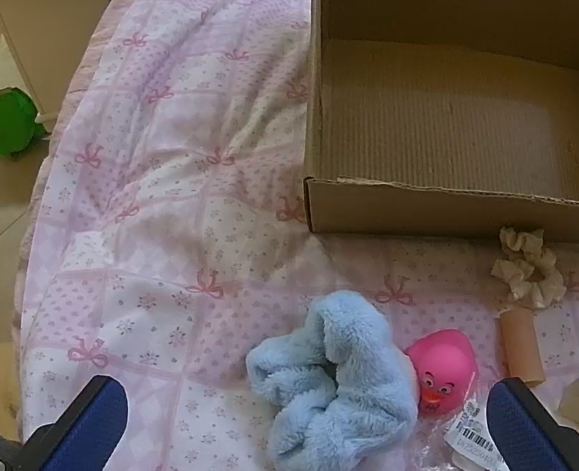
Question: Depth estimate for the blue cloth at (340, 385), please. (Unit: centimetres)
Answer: 19.6 centimetres.

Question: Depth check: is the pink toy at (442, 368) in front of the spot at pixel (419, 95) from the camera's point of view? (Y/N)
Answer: Y.

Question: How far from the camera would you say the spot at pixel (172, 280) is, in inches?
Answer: 10.6 inches.

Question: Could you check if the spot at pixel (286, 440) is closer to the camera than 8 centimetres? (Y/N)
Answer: N.

